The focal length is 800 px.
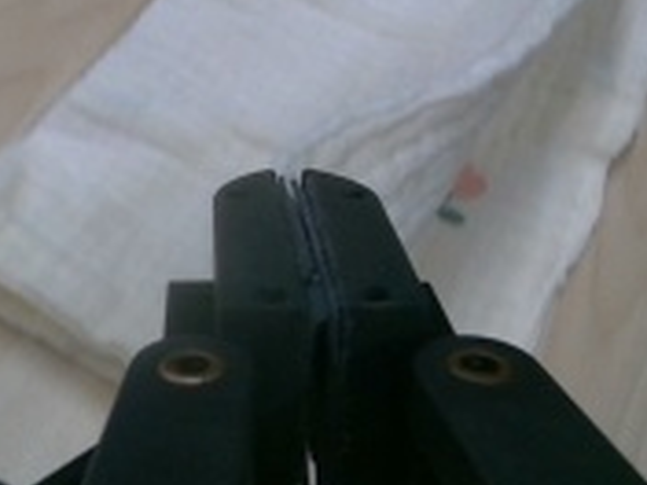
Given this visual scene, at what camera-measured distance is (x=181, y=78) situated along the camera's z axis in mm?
213

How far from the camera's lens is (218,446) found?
0.209ft

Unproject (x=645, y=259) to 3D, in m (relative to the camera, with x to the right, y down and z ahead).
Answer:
(0.086, 0.004, 0.231)

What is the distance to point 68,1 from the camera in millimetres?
234

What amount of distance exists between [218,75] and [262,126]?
0.02 m

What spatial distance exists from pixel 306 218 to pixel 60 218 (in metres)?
0.10

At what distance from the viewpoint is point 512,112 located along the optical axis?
25.3cm

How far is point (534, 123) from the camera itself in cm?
25.2

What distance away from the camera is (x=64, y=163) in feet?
0.61

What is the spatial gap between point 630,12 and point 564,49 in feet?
0.13

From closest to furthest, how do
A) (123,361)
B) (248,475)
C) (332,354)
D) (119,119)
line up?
1. (248,475)
2. (332,354)
3. (123,361)
4. (119,119)

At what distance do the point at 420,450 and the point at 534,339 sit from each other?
14.1 cm

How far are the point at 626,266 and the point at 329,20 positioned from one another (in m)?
0.11

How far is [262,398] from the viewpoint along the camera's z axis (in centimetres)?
8.1

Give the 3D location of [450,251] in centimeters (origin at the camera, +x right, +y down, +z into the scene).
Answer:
(3.2, 0.2, 21.6)

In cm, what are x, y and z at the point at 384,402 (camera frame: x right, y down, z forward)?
(0.6, 1.6, 8.2)

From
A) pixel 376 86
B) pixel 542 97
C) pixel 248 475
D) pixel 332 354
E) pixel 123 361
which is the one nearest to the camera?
pixel 248 475

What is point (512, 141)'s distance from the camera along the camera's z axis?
0.24m

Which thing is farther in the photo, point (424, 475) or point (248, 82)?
point (248, 82)

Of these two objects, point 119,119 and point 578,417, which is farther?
point 119,119

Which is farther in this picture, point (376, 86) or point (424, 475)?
point (376, 86)

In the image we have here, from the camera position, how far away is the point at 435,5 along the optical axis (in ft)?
0.80

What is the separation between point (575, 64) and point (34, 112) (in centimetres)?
17.5
